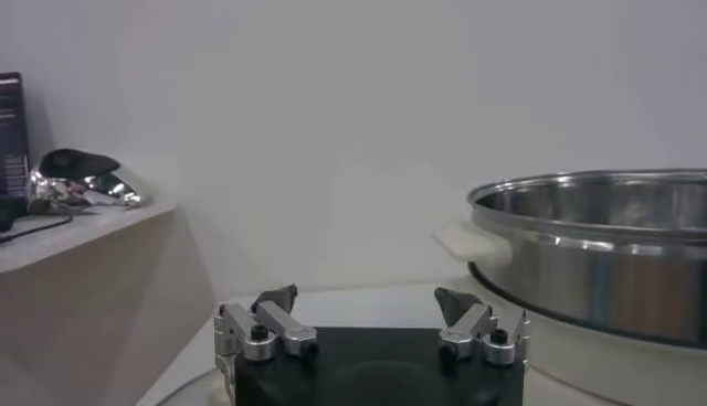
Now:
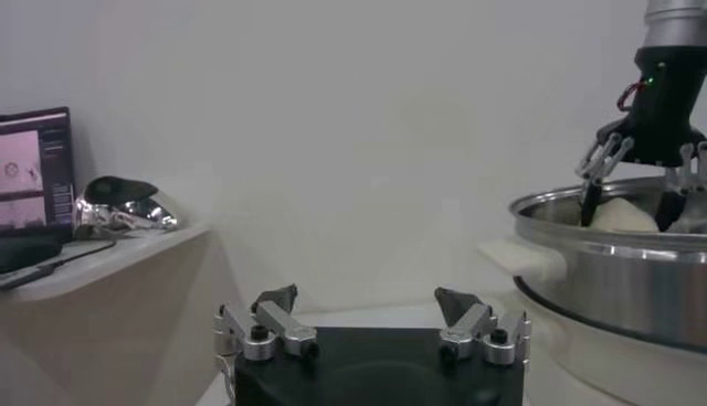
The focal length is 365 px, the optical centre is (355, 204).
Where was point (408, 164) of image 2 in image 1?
[379, 148]
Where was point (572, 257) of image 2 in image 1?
[519, 245]
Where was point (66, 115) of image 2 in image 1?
[18, 81]
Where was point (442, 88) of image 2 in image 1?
[415, 73]
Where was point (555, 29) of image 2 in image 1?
[529, 18]
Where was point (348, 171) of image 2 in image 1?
[319, 153]
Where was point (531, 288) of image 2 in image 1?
[483, 274]
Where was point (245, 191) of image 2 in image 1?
[213, 169]
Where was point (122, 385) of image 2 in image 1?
[83, 363]
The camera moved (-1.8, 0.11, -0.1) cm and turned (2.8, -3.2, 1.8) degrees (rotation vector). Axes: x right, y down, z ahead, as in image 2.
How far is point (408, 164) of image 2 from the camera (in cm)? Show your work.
In image 1: (379, 148)
Lens distortion: small
Without the rotation = (379, 148) rotated by (-2.8, 3.2, -1.8) degrees = (398, 165)
Shift in x = 398 - 408 = -10 px
Pixels from centre = 398 - 355 = 43 px
Depth = (focal length * move right - pixels from centre * move ahead) / shift = (365 * (-1.8) - 43 * (-0.1)) / (-10) = (-657 - (-4.3)) / (-10) = -652.7 / (-10) = 65.3 cm
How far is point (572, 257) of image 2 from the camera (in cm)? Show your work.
In image 1: (519, 245)
Lens distortion: small
Without the rotation = (519, 245) rotated by (-2.8, 3.2, -1.8) degrees = (547, 259)
Shift in x = 547 - 572 = -25 px
Pixels from centre = 547 - 355 = 192 px
Depth = (focal length * move right - pixels from centre * move ahead) / shift = (365 * (-1.8) - 192 * (-0.1)) / (-25) = (-657 - (-19.2)) / (-25) = -637.8 / (-25) = 25.5 cm
